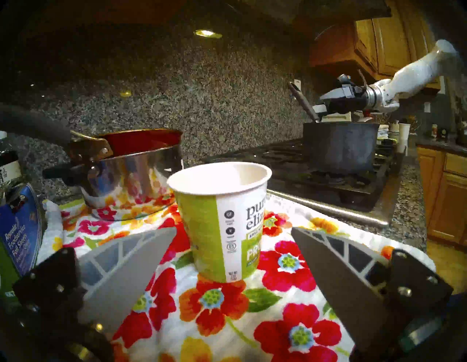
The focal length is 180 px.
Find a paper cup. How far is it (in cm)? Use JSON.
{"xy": [221, 198], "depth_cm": 11.8}
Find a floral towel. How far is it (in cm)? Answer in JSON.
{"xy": [274, 316], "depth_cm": 11.8}
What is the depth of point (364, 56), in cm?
89.3
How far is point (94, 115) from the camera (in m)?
0.407
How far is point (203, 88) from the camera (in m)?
0.598
